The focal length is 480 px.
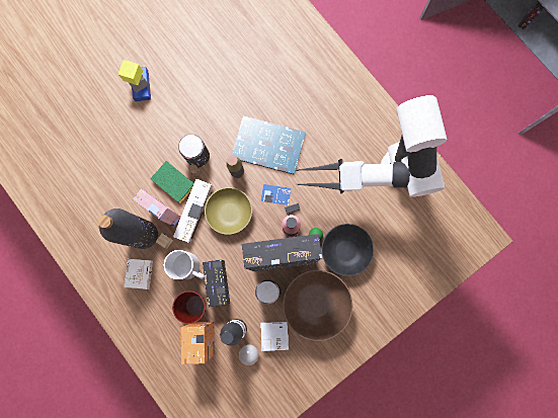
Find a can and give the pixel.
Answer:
[267, 291]

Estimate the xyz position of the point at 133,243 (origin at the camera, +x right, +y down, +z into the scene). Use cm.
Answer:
(-39.3, 9.3, 129.7)

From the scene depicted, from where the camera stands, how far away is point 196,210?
4.676 feet

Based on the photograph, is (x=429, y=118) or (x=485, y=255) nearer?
(x=429, y=118)

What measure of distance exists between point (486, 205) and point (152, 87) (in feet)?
5.060

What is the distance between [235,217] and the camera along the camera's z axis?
1.453m

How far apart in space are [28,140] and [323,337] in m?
1.084

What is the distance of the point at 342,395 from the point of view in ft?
6.771

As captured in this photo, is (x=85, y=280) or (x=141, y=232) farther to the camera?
(x=85, y=280)

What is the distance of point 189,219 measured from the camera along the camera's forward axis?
4.664ft

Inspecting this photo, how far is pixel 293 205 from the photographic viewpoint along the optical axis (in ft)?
4.745

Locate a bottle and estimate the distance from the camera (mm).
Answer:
(233, 332), 1219 mm

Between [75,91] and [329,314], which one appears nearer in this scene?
[329,314]

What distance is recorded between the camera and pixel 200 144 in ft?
4.530

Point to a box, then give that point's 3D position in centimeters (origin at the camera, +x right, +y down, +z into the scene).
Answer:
(216, 282), at (-17.7, 20.9, 135.3)

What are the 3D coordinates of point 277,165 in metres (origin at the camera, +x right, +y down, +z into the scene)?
(-0.003, -0.133, 1.468)

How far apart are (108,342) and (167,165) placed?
106.3cm

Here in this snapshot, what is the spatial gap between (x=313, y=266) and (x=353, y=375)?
88.1 centimetres

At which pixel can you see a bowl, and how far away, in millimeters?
(228,211), 1457 millimeters

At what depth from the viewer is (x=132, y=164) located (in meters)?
1.489

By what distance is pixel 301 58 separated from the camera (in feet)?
5.025
